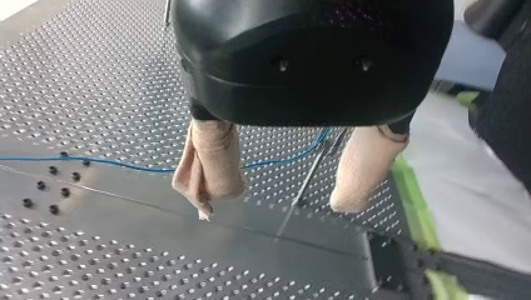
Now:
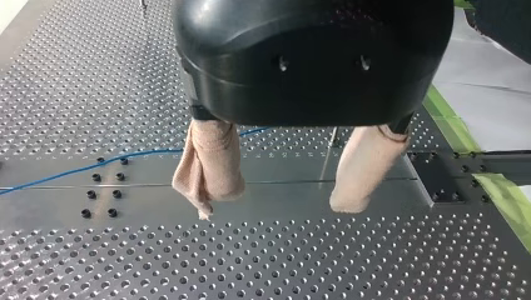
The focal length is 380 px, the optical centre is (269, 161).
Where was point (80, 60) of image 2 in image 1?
[86, 55]
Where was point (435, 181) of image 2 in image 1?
[385, 267]
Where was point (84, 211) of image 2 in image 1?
[26, 200]
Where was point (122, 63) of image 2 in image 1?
[124, 68]
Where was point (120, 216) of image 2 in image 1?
[62, 215]
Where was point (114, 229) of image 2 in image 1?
[49, 226]
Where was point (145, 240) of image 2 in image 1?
[75, 246]
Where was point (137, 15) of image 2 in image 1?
[156, 29]
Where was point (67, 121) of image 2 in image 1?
[47, 108]
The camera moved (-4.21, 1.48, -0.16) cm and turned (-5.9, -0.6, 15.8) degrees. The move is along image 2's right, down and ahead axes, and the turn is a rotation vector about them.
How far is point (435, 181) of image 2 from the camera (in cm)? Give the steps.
Same point in image 1: (385, 267)
Lens distortion: small
With the camera's turn undone = (385, 267) rotated by (5.9, 0.6, -15.8) degrees = (406, 191)
Disparity in x = 406 - 435 = -29 px
Pixels from centre = 406 - 269 = 137 px
Depth = (focal length * move right - pixels from centre * move ahead) / disparity = (380 * (-4.21) - 137 * (-0.16)) / (-29) = (-1599.8 - (-21.92)) / (-29) = -1577.88 / (-29) = 54.4 cm
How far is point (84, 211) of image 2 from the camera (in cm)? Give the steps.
Same point in image 1: (26, 200)
Lens distortion: small
With the camera's turn undone = (26, 200) rotated by (5.9, 0.6, -15.8) degrees = (49, 224)
Disparity in x = 49 - 84 = -35 px
Pixels from centre = 49 - 269 = -220 px
Depth = (focal length * move right - pixels from centre * move ahead) / disparity = (380 * (-4.21) - (-220) * (-0.16)) / (-35) = (-1599.8 - 35.2) / (-35) = -1635 / (-35) = 46.7 cm
